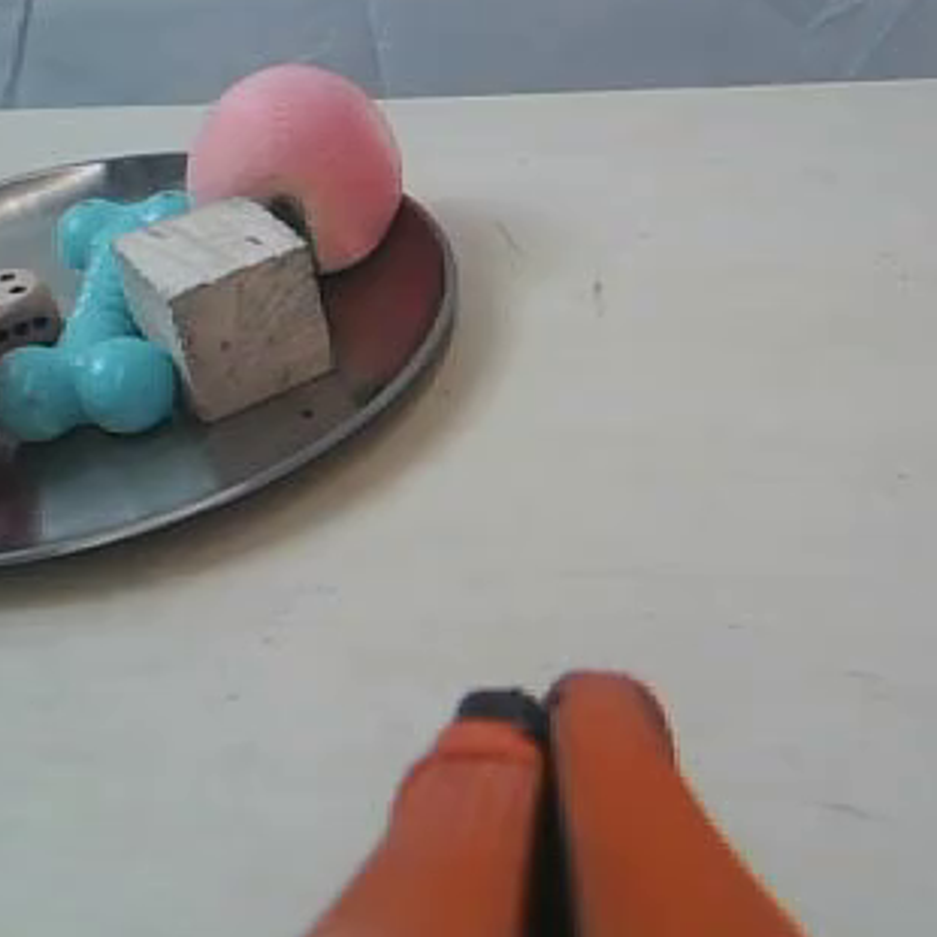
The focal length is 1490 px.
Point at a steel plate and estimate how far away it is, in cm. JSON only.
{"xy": [352, 358], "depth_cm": 51.1}
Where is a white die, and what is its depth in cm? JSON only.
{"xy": [10, 300], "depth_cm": 51.6}
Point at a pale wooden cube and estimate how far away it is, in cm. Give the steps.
Pixel: (222, 300)
Edges: (192, 210), (267, 398)
Size in pixels = √((267 − 192)² + (398 − 210)²) = 202 px
Real size ≈ 6.8 cm
Depth = focal length × real size / size in pixels = 1490 × 6.8 / 202 = 50.2 cm
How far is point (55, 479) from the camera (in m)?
0.469
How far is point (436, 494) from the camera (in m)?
0.446
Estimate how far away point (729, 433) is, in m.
0.460
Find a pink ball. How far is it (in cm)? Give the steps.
Pixel: (294, 161)
Edges: (211, 107), (397, 209)
Size in pixels = √((397 − 211)² + (209 − 107)²) = 212 px
Real size ≈ 7.6 cm
Depth = focal length × real size / size in pixels = 1490 × 7.6 / 212 = 53.4 cm
